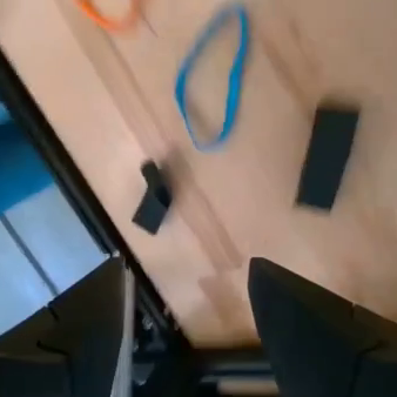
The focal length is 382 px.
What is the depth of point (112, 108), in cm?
25.1
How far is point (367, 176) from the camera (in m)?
0.189
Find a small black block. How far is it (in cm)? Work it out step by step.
Pixel: (325, 158)
Edge pixels: (315, 209), (339, 105)
Apparent size = √((339 − 315)² + (209 − 105)²) = 107 px
True size ≈ 5.5 cm
Depth = focal length × true size / apparent size = 382 × 5.5 / 107 = 19.6 cm
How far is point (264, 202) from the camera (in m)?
0.226
